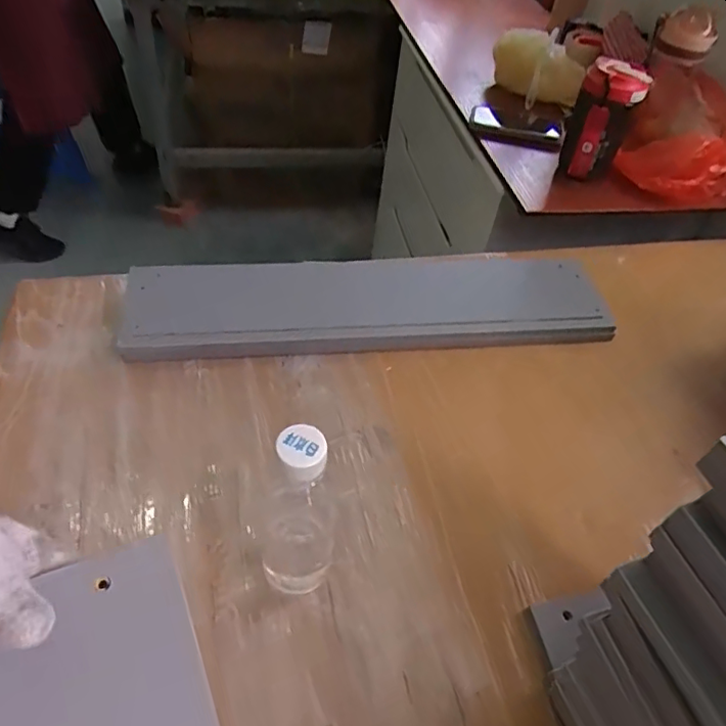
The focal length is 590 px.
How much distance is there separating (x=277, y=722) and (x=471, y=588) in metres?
0.189

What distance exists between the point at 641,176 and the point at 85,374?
78.7 centimetres

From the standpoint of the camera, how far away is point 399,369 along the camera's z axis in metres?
0.647

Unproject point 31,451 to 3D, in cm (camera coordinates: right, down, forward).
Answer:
(-30.7, 8.2, 54.4)

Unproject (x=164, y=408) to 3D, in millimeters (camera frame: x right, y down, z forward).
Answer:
(-200, 46, 592)

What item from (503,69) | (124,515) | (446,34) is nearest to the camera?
(124,515)

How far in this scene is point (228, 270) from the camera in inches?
27.94

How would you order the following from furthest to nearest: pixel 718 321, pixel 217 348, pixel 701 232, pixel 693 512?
1. pixel 701 232
2. pixel 718 321
3. pixel 217 348
4. pixel 693 512

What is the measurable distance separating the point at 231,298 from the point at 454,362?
289mm

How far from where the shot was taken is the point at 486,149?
3.067 feet

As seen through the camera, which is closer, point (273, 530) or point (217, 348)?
point (273, 530)

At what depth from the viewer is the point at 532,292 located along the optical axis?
2.498ft

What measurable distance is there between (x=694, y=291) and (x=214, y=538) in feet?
2.279

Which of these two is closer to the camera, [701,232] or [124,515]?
[124,515]

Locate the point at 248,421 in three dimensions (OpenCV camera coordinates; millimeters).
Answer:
(-113, 58, 585)

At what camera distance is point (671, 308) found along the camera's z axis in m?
0.778

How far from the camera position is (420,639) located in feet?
1.541

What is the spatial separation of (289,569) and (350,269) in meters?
0.402

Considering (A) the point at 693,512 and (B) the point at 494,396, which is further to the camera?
(B) the point at 494,396

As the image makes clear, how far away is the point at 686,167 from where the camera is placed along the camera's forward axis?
82.9 cm

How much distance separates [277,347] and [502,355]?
0.259m

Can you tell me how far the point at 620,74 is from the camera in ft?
2.526

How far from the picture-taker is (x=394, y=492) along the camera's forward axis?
1.742ft
